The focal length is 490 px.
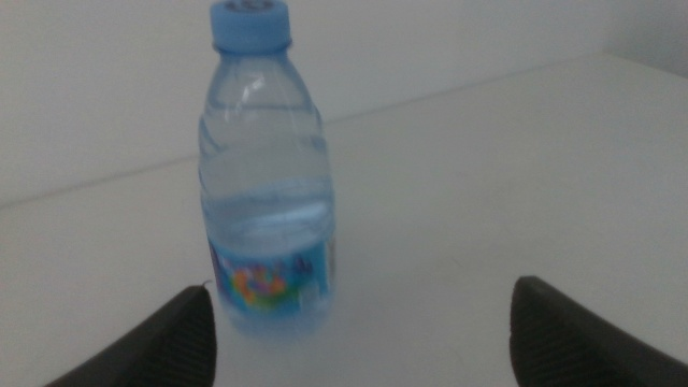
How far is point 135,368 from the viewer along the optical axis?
8.1 cm

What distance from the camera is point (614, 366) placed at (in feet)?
0.255

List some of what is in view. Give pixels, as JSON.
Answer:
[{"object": "clear blue-capped water bottle", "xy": [264, 171]}]

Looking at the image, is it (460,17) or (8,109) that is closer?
(8,109)

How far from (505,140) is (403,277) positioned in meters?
0.208

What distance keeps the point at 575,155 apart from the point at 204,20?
326 millimetres

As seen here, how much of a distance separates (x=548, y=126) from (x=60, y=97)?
41.6cm

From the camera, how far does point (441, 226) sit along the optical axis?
0.340 metres

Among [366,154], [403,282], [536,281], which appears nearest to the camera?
[536,281]

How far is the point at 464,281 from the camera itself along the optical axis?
0.297 meters

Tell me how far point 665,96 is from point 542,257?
1.128 feet

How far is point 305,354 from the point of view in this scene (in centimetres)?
25.3

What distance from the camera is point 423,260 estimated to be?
312 mm

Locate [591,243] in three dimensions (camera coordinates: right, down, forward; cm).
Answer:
(16.2, 3.2, 32.8)

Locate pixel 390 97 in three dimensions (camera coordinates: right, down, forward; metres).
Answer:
(0.043, -0.103, 0.507)

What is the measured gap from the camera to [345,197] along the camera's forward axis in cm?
36.9

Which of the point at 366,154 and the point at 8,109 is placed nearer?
the point at 8,109

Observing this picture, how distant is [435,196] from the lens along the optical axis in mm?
370
